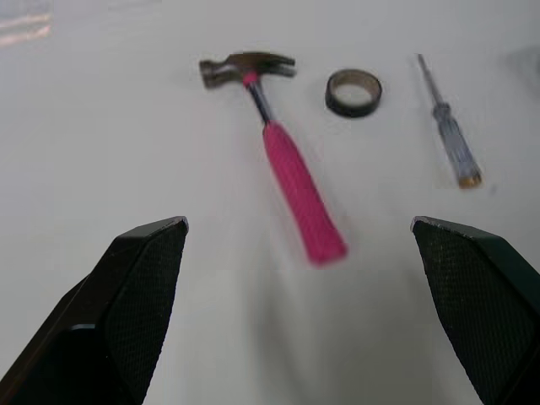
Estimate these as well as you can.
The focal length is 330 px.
- the spot at (356, 269) camera range (mm): 190
- the spot at (243, 380) observed depth (mm): 163
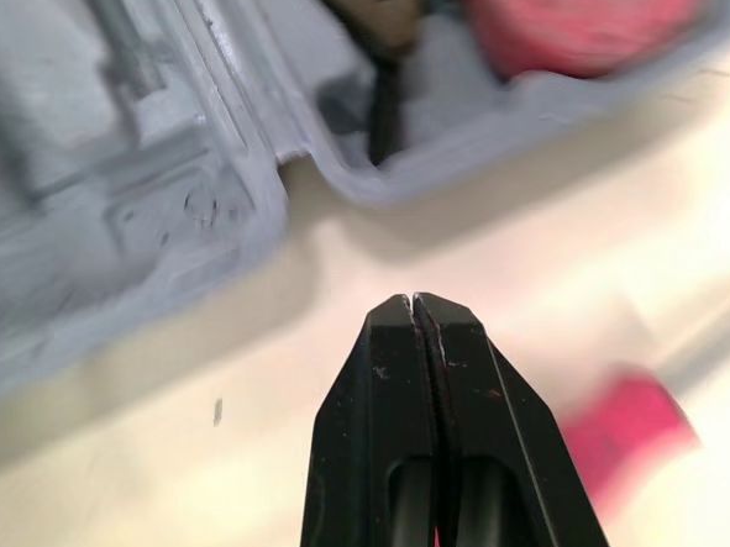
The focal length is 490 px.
- the spot at (57, 240) camera range (mm): 104
- the spot at (248, 489) observed depth (mm): 111
